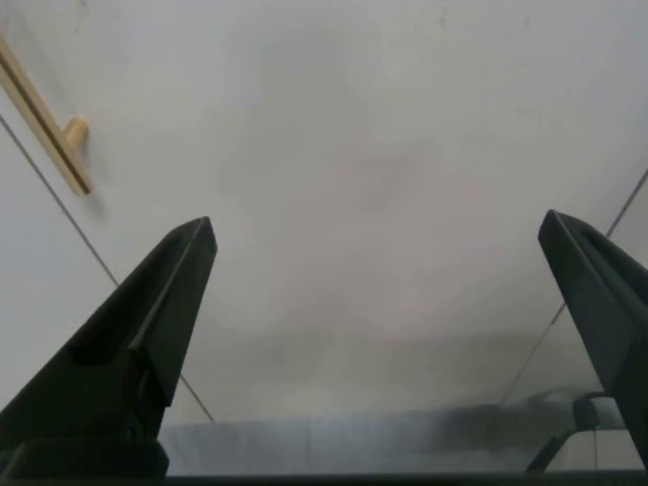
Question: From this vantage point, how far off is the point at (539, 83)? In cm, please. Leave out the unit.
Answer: 23.3

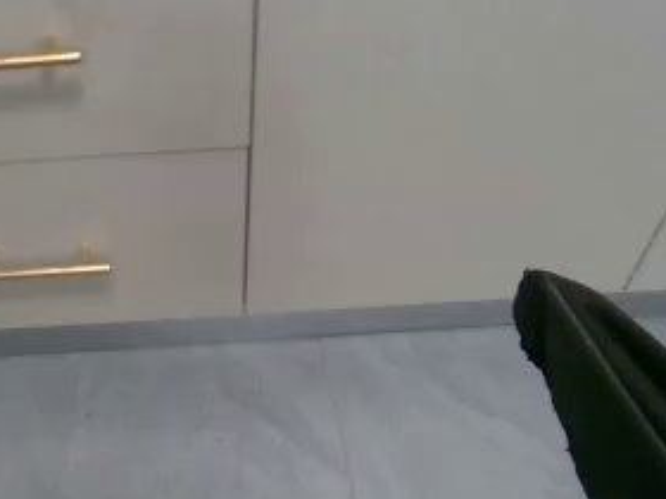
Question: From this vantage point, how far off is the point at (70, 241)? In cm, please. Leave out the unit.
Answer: 78.5

